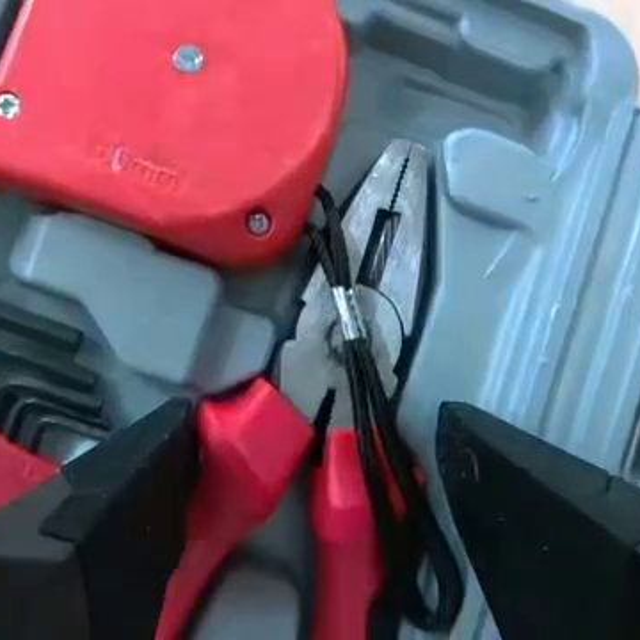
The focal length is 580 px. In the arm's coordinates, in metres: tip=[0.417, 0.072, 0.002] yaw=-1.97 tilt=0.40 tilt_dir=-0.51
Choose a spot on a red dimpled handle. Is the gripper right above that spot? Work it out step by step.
Red dimpled handle: at (349, 568)
Spot straight below the gripper: (322, 426)
Offset right in the picture ≈ 0.003 m
Offset up in the picture ≈ -0.022 m
Picture right, in the arm's axes = (cos(yaw), sin(yaw)) = (cos(-1.97), sin(-1.97)) = (-0.389, -0.921)
Picture up, in the arm's axes = (-sin(yaw), cos(yaw)) = (0.921, -0.389)
Move = offset right · picture right + offset up · picture up = 0.003 · (-0.389, -0.921) + (-0.022) · (0.921, -0.389) = (-0.021, 0.006) m
New position = tip + move = (0.417, 0.072) + (-0.021, 0.006) = (0.396, 0.078) m
Distance to move = √((-0.021)² + 0.006²) = 0.022 m
Lined up (within 0.02 m)? 0.022 ≥ 0.02, so no
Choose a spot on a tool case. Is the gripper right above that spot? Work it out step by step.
Tool case: at (603, 319)
Spot straight below the gripper: (322, 426)
Offset right in the picture ≈ 0.047 m
Offset up in the picture ≈ 0.020 m
Picture right, in the arm's axes = (cos(yaw), sin(yaw)) = (cos(-1.97), sin(-1.97)) = (-0.389, -0.921)
Picture up, in the arm's axes = (-sin(yaw), cos(yaw)) = (0.921, -0.389)
Move = offset right · picture right + offset up · picture up = 0.047 · (-0.389, -0.921) + 0.020 · (0.921, -0.389) = (0.000, -0.051) m
New position = tip + move = (0.417, 0.072) + (0.000, -0.051) = (0.417, 0.021) m
Distance to move = √(0.000² + (-0.051)²) = 0.051 m
Lined up (within 0.02 m)? 0.051 ≥ 0.02, so no
